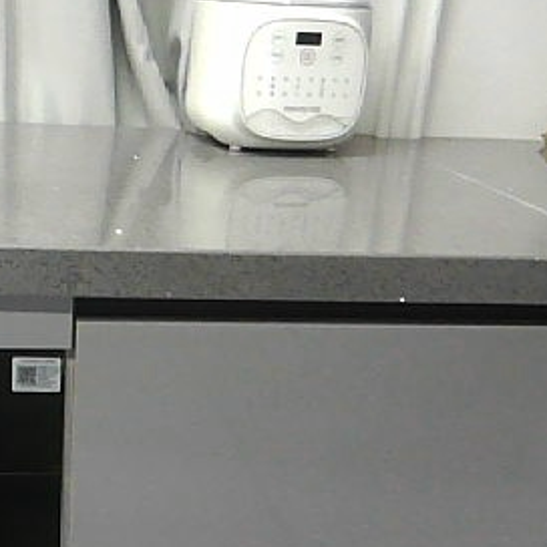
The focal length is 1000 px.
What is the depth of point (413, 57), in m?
1.312
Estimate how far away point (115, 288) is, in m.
0.769
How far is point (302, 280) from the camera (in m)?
0.777
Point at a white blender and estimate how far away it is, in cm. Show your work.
Pixel: (278, 55)
Edges: (192, 47), (367, 47)
Span in pixels = 367 - 192 = 175 px
Physical span: about 19.8 cm
Distance from the camera = focal length * physical span / span in pixels = 1000 * 19.8 / 175 = 113.1 cm
